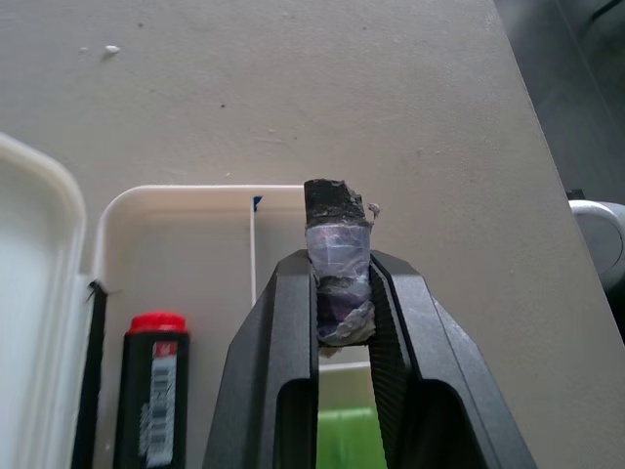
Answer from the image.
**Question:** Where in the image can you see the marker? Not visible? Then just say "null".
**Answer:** (336, 268)

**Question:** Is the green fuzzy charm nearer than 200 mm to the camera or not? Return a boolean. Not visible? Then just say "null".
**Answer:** null

